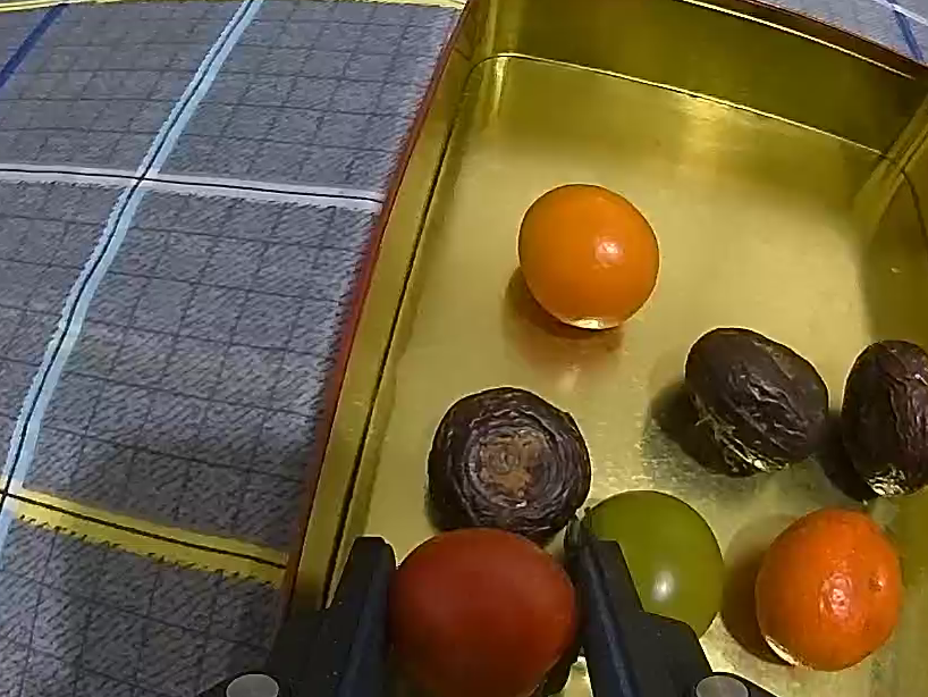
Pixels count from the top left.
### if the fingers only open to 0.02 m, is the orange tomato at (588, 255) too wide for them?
yes

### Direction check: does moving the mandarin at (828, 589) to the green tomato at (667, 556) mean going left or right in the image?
left

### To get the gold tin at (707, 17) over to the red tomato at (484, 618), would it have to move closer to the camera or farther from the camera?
closer

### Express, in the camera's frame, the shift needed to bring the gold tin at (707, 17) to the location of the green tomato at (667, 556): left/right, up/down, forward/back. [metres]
left by 0.04 m / down by 0.15 m / back by 0.07 m

